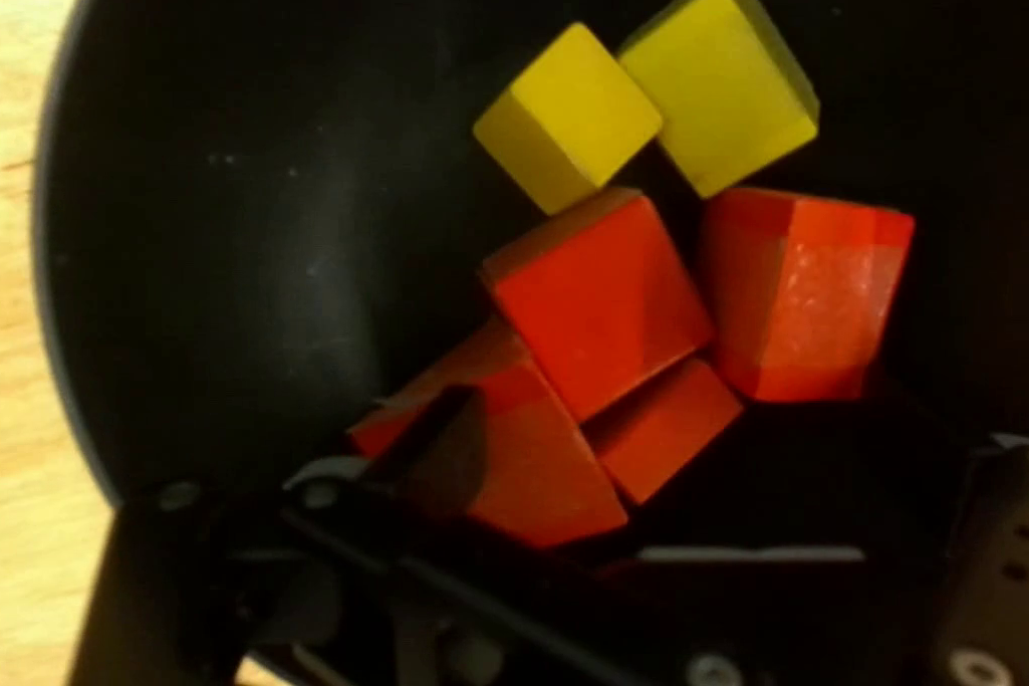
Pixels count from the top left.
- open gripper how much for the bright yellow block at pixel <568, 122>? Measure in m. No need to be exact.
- About 0.03 meters
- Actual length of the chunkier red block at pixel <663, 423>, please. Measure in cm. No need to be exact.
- About 3 centimeters
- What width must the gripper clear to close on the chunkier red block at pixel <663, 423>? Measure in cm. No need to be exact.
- About 2 centimeters
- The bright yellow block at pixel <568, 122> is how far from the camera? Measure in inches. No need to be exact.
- About 6 inches
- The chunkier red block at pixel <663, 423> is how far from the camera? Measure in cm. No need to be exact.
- About 16 centimeters
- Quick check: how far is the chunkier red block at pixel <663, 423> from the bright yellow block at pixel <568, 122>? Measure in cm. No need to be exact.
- About 7 centimeters
